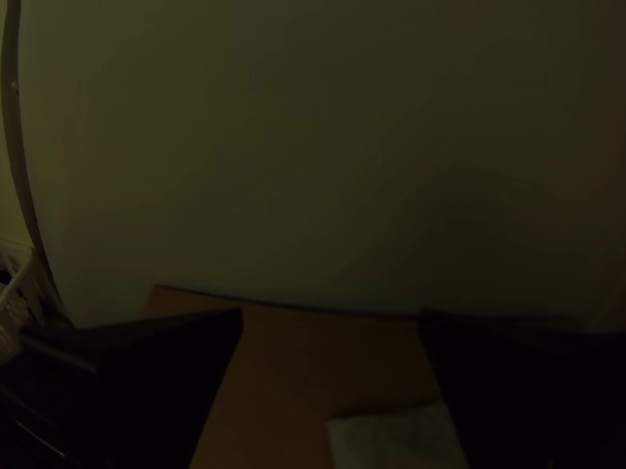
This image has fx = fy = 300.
what depth is point <303, 417> at
Answer in a sentence.
I'd say 41.6cm.
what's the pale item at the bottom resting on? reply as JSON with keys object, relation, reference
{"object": "pale cloth-like item", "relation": "on", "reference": "brown surface"}
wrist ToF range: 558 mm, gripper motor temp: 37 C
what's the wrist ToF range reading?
558 mm
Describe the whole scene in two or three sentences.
The scene is very dark, with a large plain greenish-grey panel or wall filling most of the view. Below it is a brown surface with a pale, flat item on it at the bottom edge, between two black gripper fingers. Part of a whitish basket-like container shows at the left edge.
Tell me the distance from the camera to the point at <397, 439>. Answer in a sentence.
That's 38.0cm.
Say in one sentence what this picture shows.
A dim wrist-camera view of a brown surface with a pale, cloth-like item on it, framed by two dark gripper fingers, with a plain wall-like panel behind.
Work out how far point <267, 246> is from the camera's viewpoint. Tell me briefly.
54.0cm.
